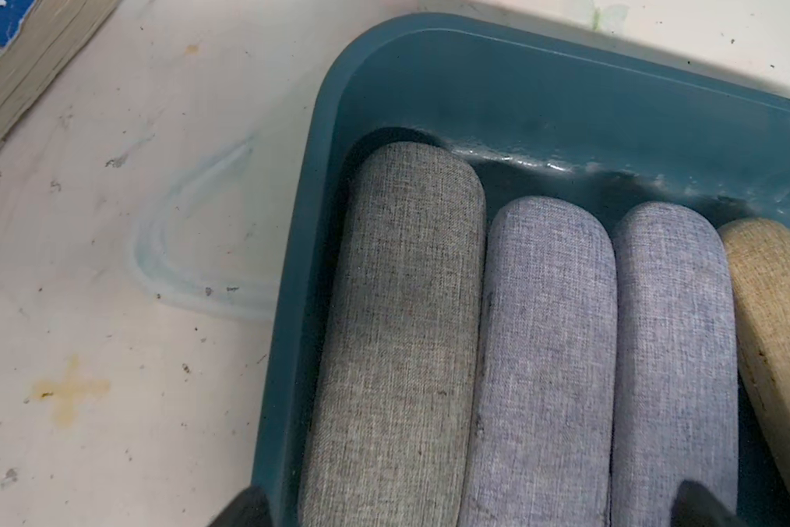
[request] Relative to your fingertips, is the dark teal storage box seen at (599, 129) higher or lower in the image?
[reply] Higher
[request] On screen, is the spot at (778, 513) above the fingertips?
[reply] No
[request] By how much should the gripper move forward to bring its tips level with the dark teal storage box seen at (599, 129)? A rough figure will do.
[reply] 19cm
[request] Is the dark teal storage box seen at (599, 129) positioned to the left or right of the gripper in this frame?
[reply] Right
